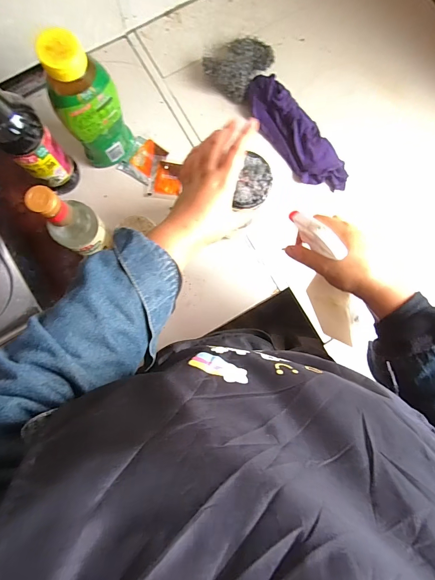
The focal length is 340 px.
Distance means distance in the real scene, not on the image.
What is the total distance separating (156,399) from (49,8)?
686 millimetres

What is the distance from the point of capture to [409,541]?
0.158 meters

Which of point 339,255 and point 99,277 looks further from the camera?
point 339,255

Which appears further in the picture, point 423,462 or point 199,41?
point 199,41

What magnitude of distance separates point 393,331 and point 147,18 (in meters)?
0.716

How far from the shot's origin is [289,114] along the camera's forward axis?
2.012ft

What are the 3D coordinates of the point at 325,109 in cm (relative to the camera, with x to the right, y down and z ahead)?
(22.5, -37.5, 70.0)

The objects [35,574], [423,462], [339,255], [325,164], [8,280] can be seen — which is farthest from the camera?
[325,164]

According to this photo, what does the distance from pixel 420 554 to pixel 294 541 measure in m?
0.066

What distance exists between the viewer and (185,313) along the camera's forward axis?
0.600 meters

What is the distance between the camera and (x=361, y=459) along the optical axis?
19.3 centimetres

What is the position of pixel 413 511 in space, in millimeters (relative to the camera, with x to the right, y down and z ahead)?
(99, 111, 169)

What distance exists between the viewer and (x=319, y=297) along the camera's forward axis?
44.9 cm

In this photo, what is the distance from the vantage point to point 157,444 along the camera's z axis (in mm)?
164

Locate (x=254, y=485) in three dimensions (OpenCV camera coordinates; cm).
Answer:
(1.7, 8.9, 15.4)

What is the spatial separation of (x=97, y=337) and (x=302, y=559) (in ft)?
0.730

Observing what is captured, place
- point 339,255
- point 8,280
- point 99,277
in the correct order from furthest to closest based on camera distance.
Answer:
point 8,280 > point 339,255 > point 99,277

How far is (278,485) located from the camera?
0.157 meters

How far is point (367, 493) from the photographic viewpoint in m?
0.177

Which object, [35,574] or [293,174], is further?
[293,174]

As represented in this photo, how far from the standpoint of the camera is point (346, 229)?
385 millimetres

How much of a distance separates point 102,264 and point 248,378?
18.2 centimetres

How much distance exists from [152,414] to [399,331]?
0.282 metres
